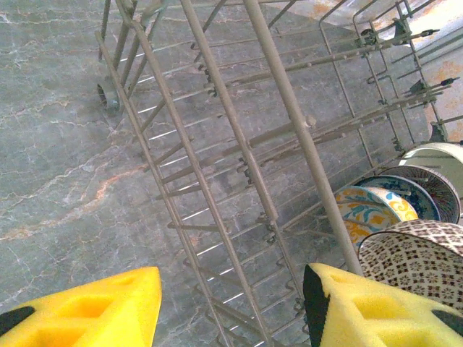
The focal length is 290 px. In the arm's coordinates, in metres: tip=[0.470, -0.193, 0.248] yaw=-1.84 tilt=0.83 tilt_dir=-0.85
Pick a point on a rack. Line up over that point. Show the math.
Rack: at (251, 71)
Going straight down, the gripper lands at: (118, 249)
Gap right in the image ≈ 0.162 m
Gap up in the image ≈ 0.242 m
Image right, in the arm's axes = (cos(yaw), sin(yaw)) = (cos(-1.84), sin(-1.84)) = (-0.266, -0.964)
Image up, in the arm's axes = (-sin(yaw), cos(yaw)) = (0.964, -0.266)
Move = gap right × image right + gap up × image up = 0.162 × (-0.266, -0.964) + 0.242 × (0.964, -0.266) = (0.190, -0.221) m
Goal = tip + move = (0.470, -0.193) + (0.190, -0.221) = (0.660, -0.414) m
Length of the move = √(0.190² + (-0.221)²) = 0.291 m
Lined up to begin with (within 0.02 m)? 0.291 ≥ 0.02, so no
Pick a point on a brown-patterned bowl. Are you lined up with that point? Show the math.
Brown-patterned bowl: at (396, 256)
Going straight down, the gripper lands at: (118, 249)
Gap right in the image ≈ 0.218 m
Gap up in the image ≈ -0.007 m
Image right, in the arm's axes = (cos(yaw), sin(yaw)) = (cos(-1.84), sin(-1.84)) = (-0.266, -0.964)
Image up, in the arm's axes = (-sin(yaw), cos(yaw)) = (0.964, -0.266)
Move = gap right × image right + gap up × image up = 0.218 × (-0.266, -0.964) + (-0.007) × (0.964, -0.266) = (-0.065, -0.208) m
Goal = tip + move = (0.470, -0.193) + (-0.065, -0.208) = (0.405, -0.401) m
Length of the move = √((-0.065)² + (-0.208)²) = 0.218 m
Lined up (within 0.02 m)? 0.218 ≥ 0.02, so no
